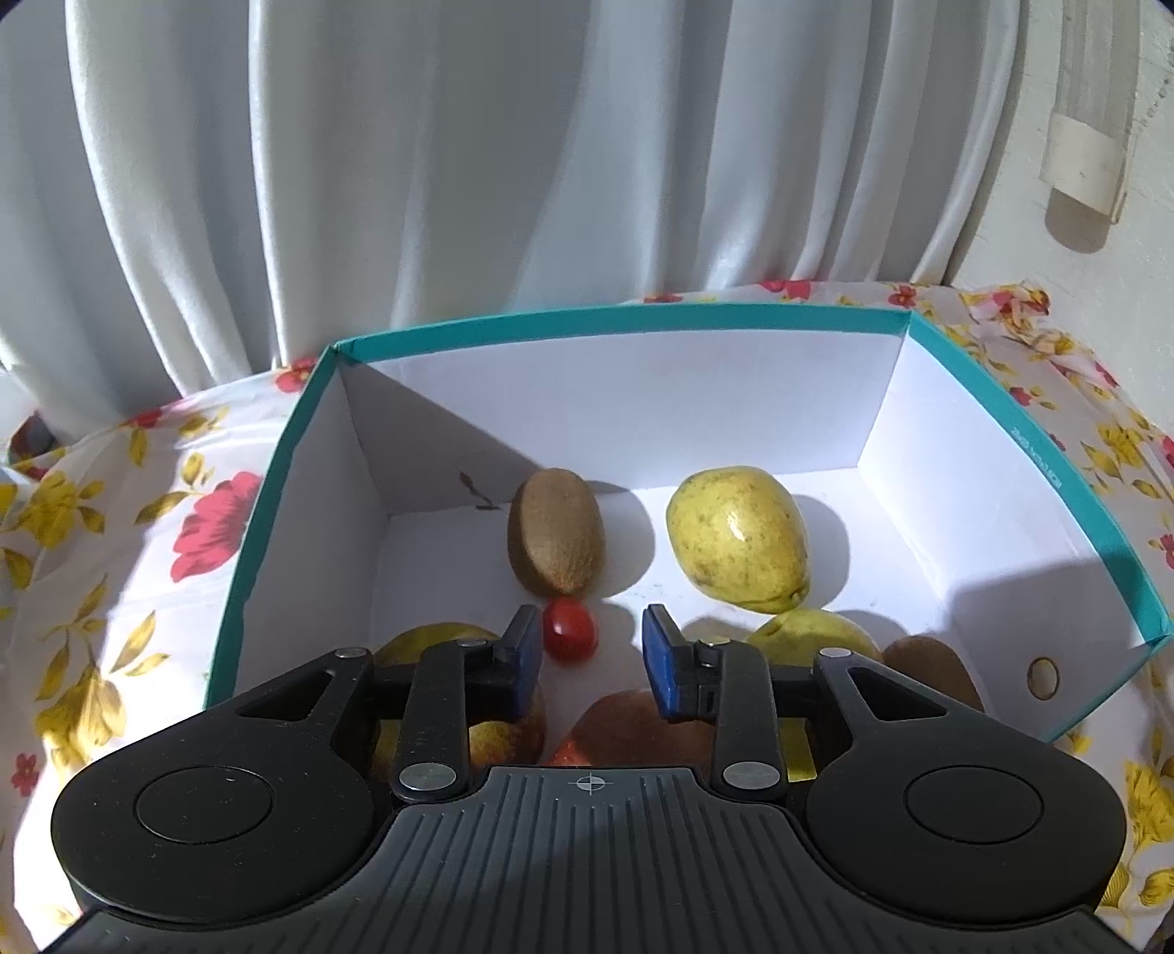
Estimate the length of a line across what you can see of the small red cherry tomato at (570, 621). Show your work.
Physical size ≈ 2.6 cm
Endpoints: (570, 597), (570, 663)
Size in the image = 663 - 597 = 66 px
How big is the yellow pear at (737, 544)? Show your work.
Physical size ≈ 5.8 cm
Endpoints: (729, 467), (744, 607)
Size in the image = √((744 - 729)² + (607 - 467)²) = 141 px
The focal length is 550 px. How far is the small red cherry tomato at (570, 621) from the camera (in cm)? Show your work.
Depth = focal length · physical size / size in the image = 550 · 2.6 / 66 = 21.7 cm
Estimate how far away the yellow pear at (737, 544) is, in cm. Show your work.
Depth = focal length · physical size / size in the image = 550 · 5.8 / 141 = 22.6 cm
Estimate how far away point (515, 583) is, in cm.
25.3
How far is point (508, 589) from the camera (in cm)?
25.1
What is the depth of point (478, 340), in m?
0.22
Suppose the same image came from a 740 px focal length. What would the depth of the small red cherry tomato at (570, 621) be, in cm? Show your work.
Depth = focal length · physical size / size in the image = 740 · 2.6 / 66 = 29.2 cm
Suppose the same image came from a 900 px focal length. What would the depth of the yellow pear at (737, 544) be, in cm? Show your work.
Depth = focal length · physical size / size in the image = 900 · 5.8 / 141 = 37.0 cm
